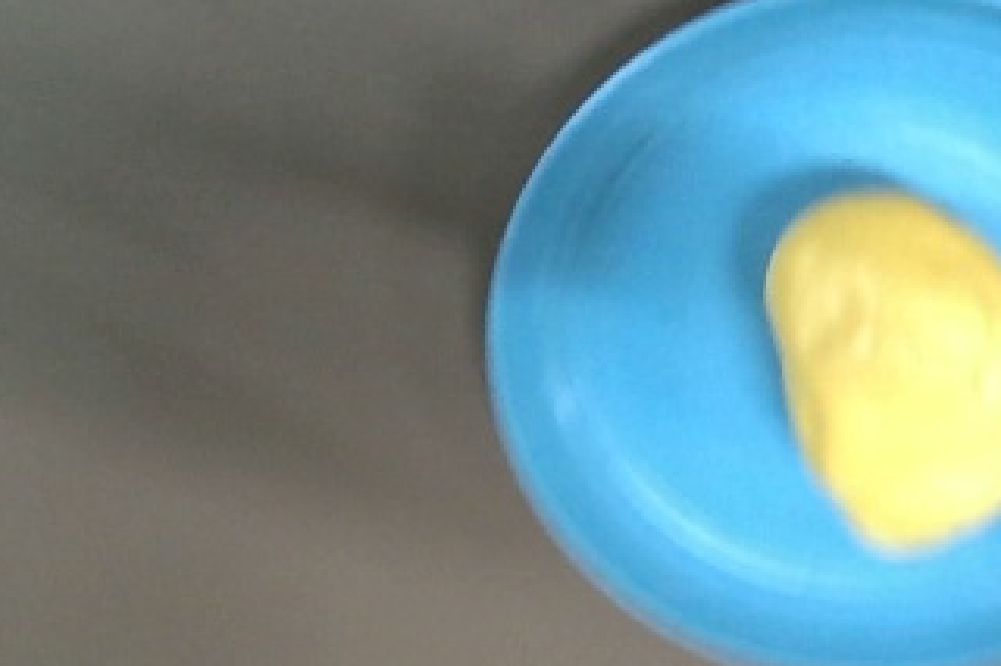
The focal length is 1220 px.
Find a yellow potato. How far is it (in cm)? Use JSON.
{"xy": [899, 326], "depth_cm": 27.5}
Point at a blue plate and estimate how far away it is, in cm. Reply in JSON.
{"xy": [961, 92], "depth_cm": 29.3}
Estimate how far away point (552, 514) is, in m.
0.343
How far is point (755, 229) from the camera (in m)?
0.317
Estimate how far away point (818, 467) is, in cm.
30.0
